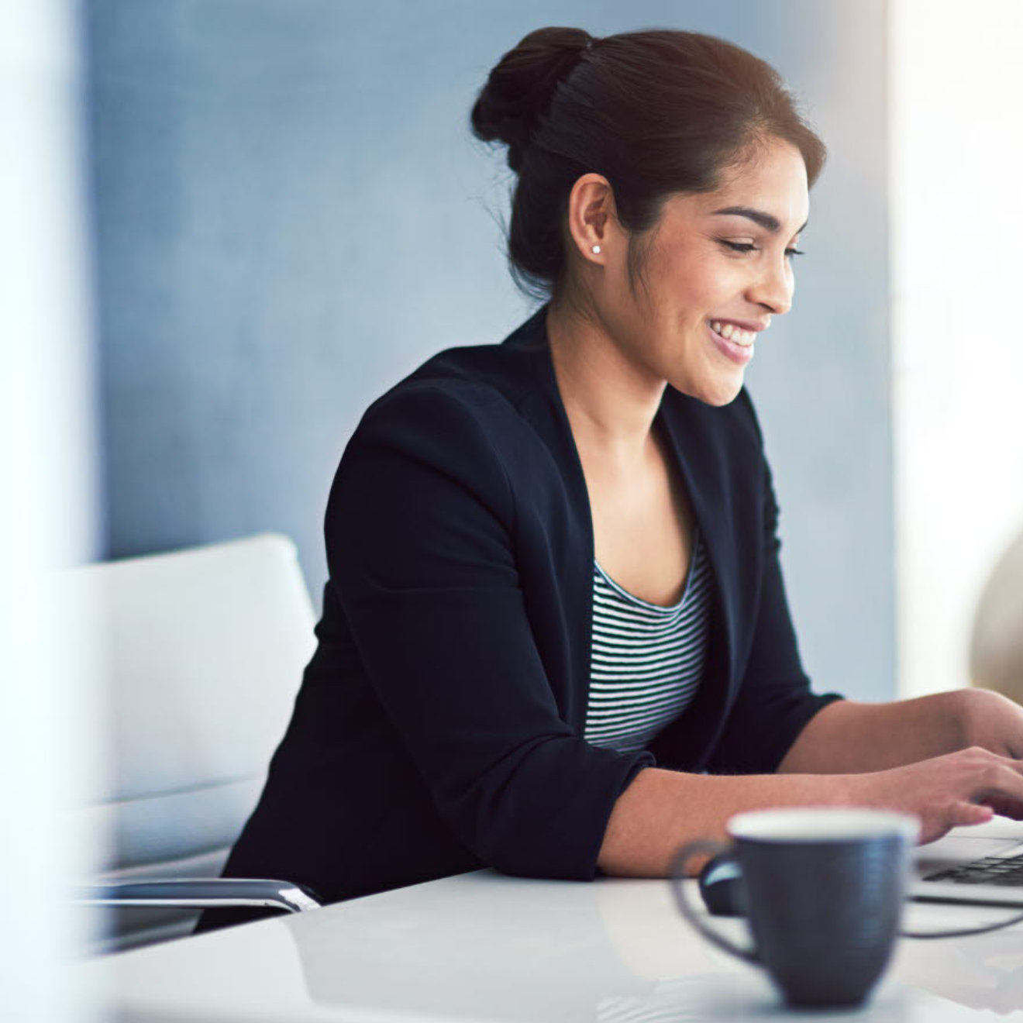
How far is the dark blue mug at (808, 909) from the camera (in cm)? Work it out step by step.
Opposite edges: (669, 880), (910, 880)
True size ≈ 10.0 cm
Size in the image = 910 − 669 = 241 px
Focal length ≈ 2590 px
Distance = focal length × true size ÷ size in the image = 2590 × 10.0 ÷ 241 = 107.5 cm
